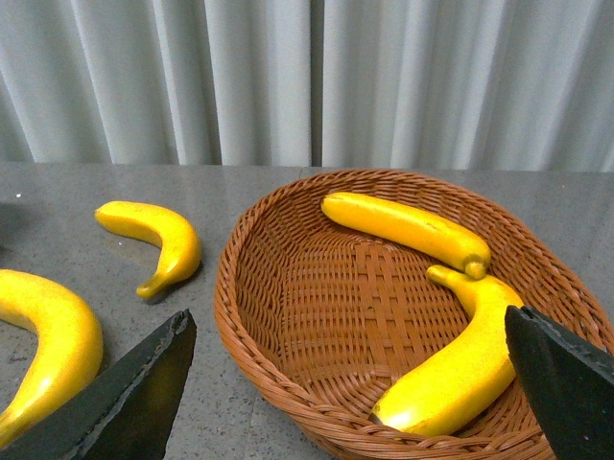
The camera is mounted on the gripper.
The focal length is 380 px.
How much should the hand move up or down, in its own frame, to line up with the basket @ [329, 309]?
0.148 m down.

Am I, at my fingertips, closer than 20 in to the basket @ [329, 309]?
Yes.

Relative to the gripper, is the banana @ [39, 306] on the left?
Yes.

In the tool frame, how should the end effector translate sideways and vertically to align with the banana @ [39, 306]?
0.213 m left, 0.123 m down.

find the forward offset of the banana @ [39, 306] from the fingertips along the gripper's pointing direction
Roughly 0.147 m.

